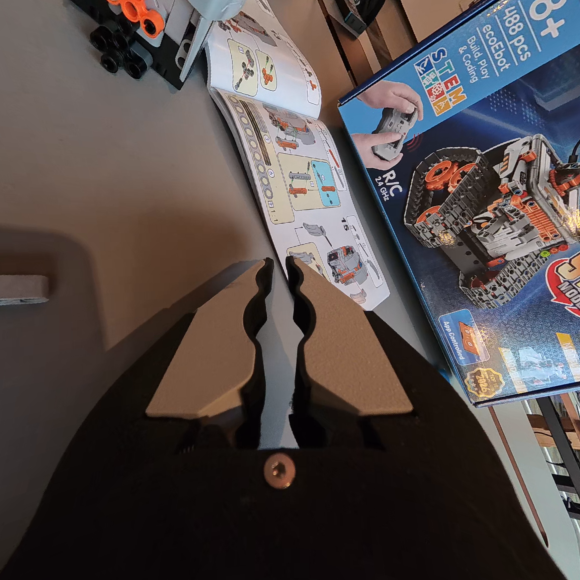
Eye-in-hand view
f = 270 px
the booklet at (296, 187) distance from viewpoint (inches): 7.8
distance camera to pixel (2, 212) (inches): 3.5
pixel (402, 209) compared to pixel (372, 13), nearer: pixel (402, 209)
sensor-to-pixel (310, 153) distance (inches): 8.7
